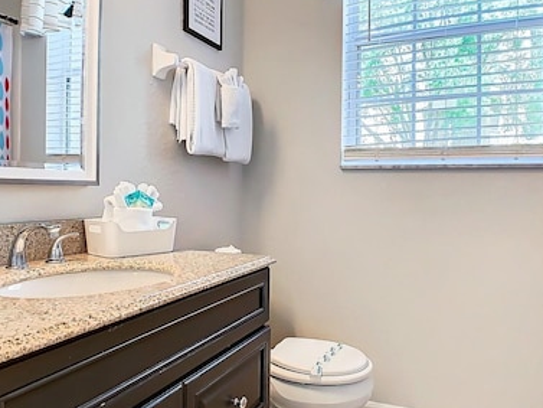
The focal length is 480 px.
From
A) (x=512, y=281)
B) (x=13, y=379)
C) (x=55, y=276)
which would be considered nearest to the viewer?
(x=13, y=379)

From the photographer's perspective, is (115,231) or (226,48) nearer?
(115,231)

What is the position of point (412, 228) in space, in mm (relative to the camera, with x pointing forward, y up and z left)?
(2222, -109, -635)

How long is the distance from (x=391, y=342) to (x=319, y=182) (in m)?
0.81

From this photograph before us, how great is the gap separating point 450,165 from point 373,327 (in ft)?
2.70

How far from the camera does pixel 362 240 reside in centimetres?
231

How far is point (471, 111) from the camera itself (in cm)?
213

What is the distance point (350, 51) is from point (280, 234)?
3.13ft

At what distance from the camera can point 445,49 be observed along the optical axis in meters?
2.16

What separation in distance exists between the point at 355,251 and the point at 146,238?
3.80ft

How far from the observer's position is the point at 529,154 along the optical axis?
2049 millimetres

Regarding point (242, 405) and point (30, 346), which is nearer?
point (30, 346)

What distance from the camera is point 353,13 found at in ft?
7.56

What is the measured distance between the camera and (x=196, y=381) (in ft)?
3.43

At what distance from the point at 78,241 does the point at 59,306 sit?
673 mm

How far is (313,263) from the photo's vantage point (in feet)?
7.86

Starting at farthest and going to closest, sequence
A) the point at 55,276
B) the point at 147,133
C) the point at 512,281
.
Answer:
the point at 512,281 > the point at 147,133 > the point at 55,276

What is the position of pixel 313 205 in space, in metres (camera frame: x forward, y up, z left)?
(2.39, -0.01, -0.20)

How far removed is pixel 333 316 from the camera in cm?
237

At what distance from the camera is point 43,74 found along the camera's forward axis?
1340 mm

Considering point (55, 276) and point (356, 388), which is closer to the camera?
point (55, 276)

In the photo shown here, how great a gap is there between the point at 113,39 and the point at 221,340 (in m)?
1.03

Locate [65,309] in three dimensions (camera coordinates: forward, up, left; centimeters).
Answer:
(78, -17, 33)
